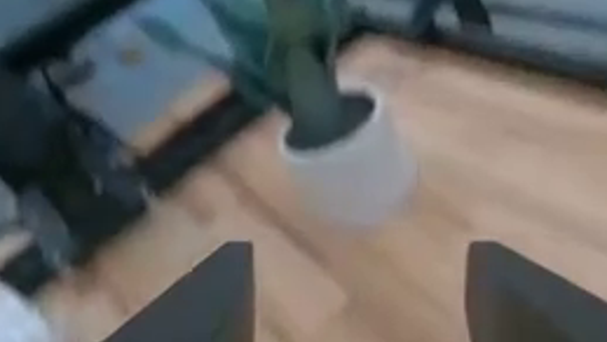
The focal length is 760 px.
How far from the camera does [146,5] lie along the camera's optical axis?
1070mm

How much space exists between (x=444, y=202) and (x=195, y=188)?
0.293 m

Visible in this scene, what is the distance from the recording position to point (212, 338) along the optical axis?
0.075 metres

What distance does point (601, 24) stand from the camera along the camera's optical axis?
88.62 inches

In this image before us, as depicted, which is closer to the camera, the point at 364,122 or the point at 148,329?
the point at 148,329

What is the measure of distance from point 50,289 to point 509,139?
470mm

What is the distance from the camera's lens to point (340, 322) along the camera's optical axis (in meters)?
0.542

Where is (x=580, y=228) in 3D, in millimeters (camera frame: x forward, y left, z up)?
(505, -183, -38)

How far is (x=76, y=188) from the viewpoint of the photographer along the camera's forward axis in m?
0.759

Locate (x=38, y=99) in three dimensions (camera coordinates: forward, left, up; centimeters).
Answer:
(72.8, 25.6, 7.0)

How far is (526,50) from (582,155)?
0.152 metres

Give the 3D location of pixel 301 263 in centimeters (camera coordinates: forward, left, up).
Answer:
(61.1, 0.2, -7.3)

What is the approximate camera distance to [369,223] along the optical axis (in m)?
0.610

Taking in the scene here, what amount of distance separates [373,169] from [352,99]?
6.6cm

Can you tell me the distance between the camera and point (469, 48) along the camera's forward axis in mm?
733

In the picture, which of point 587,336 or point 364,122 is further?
point 364,122

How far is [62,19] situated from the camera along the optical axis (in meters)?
1.015

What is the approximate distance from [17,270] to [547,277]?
0.771 meters

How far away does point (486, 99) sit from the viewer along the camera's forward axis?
26.18 inches

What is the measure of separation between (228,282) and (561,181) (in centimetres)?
49.5
